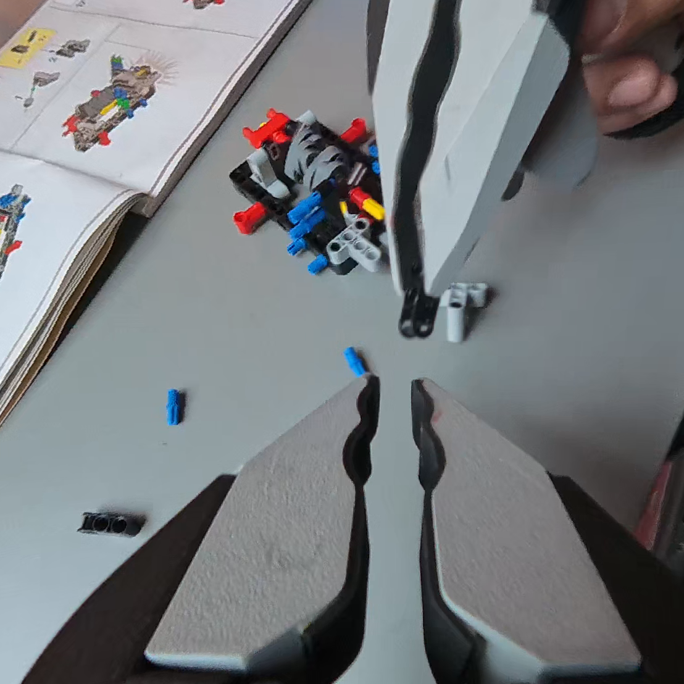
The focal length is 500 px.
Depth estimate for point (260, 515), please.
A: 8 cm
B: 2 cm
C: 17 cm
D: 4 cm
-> A
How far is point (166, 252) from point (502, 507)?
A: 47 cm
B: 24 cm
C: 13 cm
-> B
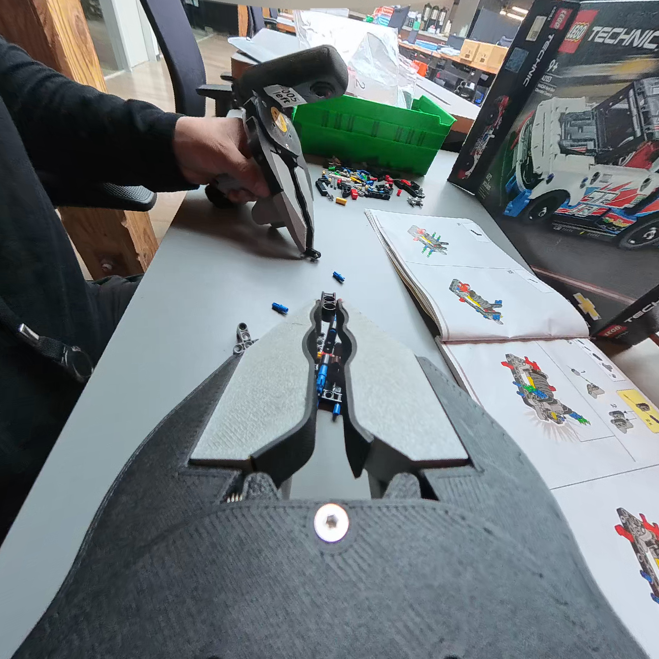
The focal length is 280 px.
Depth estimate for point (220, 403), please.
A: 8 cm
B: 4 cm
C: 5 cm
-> A
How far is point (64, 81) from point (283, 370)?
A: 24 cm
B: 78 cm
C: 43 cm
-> C
